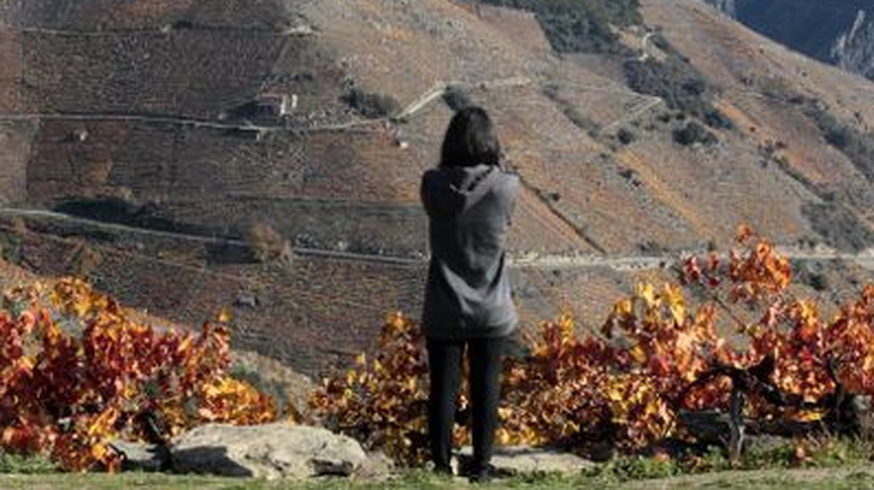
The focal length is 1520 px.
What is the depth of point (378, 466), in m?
11.34
